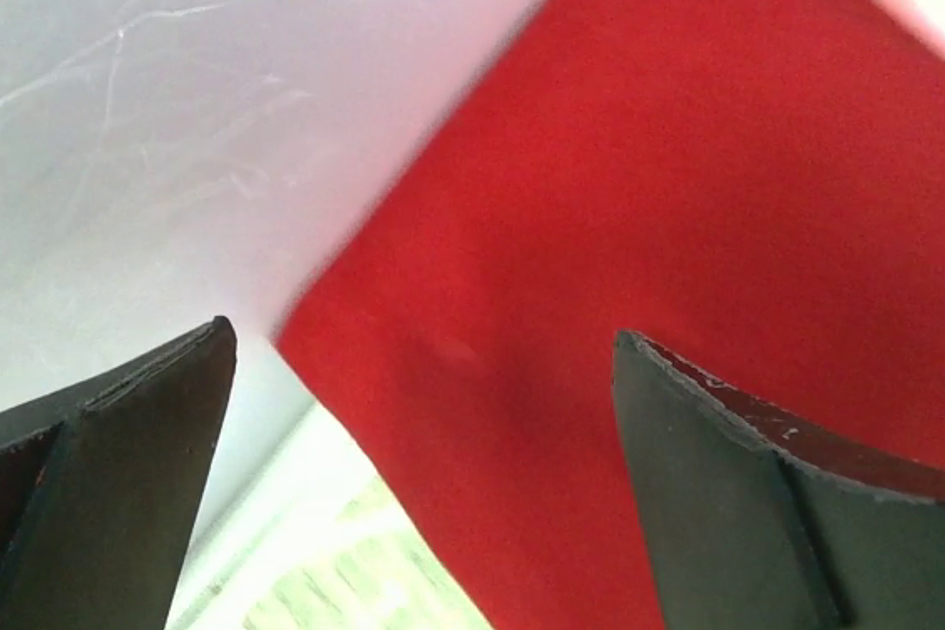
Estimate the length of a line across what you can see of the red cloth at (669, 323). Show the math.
Physical size ≈ 20.8 cm
Edges: (440, 558), (933, 55)
Size in pixels = √((933 - 440)² + (558 - 55)²) = 704 px
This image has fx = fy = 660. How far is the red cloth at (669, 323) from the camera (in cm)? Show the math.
Depth = focal length × physical size / size in pixels = 660 × 20.8 / 704 = 19.5 cm
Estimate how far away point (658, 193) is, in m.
0.192
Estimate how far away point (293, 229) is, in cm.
21.6
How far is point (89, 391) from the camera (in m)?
0.100
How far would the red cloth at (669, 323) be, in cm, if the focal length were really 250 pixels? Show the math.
Depth = focal length × physical size / size in pixels = 250 × 20.8 / 704 = 7.4 cm
